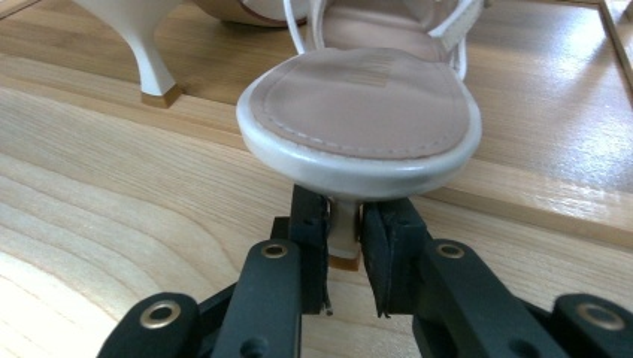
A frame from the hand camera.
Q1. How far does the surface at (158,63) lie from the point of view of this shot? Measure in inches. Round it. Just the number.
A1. 6

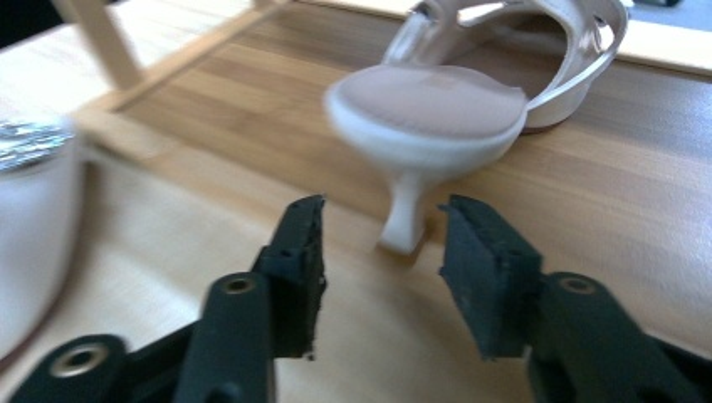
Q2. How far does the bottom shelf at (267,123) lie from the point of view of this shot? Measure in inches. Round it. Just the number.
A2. 8

